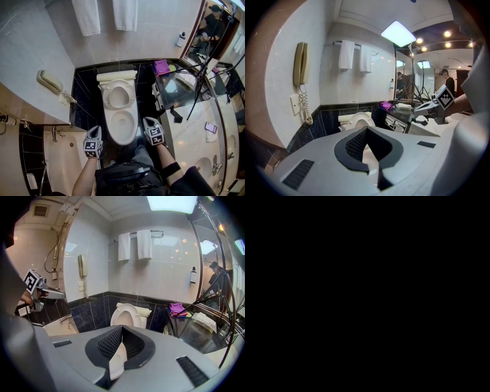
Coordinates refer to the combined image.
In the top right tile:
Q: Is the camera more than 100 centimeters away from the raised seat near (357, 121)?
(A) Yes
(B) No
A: B
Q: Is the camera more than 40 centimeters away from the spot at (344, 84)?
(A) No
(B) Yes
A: B
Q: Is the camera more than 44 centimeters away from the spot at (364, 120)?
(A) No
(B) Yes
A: B
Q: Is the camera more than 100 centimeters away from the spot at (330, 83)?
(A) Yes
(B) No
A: B
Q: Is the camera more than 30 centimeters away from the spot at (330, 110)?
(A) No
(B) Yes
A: B
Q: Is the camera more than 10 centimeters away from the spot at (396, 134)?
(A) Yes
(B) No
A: B
